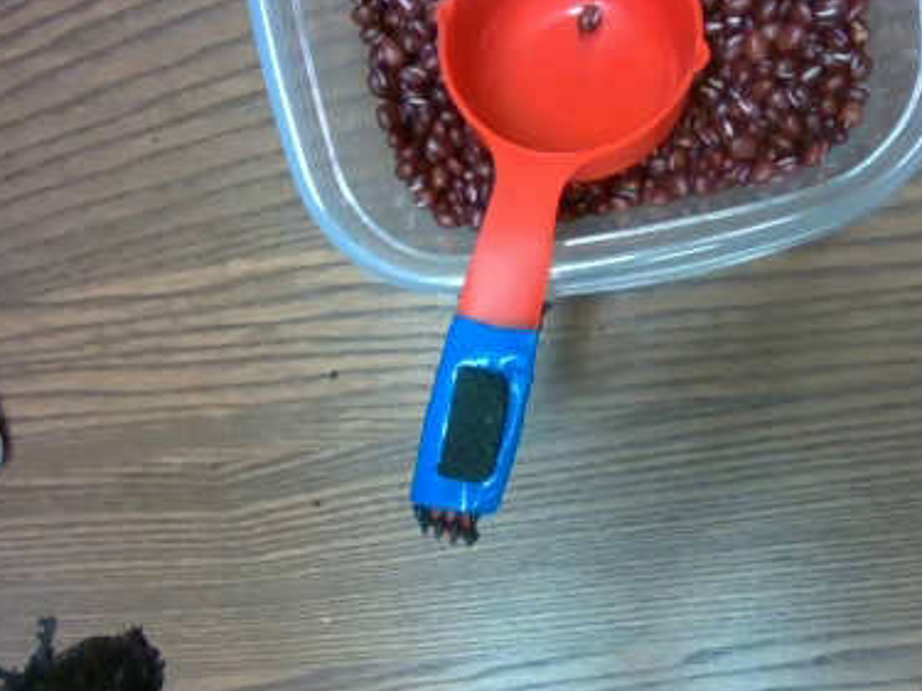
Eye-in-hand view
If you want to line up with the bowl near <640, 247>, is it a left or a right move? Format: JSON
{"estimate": "right"}
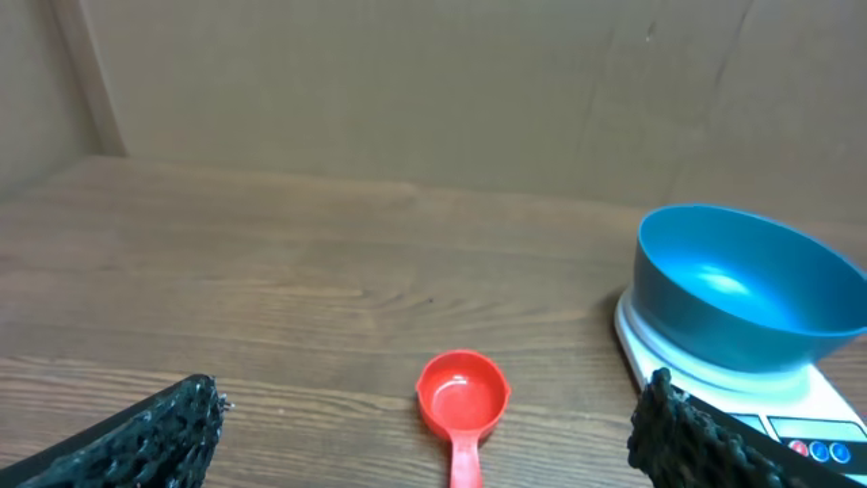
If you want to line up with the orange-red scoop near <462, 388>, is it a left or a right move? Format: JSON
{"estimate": "right"}
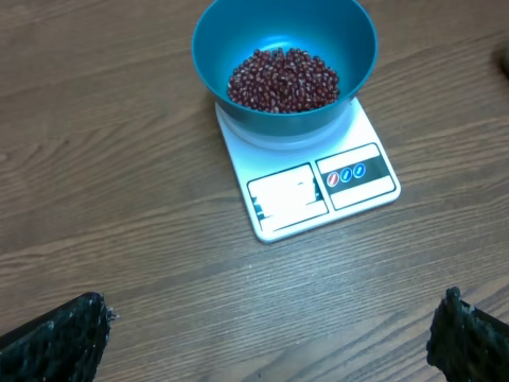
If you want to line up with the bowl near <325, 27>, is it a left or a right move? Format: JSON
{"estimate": "right"}
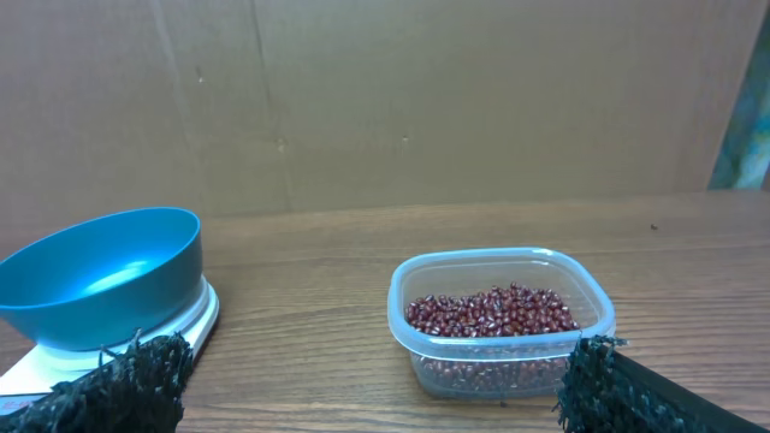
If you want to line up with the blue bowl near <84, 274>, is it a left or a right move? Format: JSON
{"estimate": "left"}
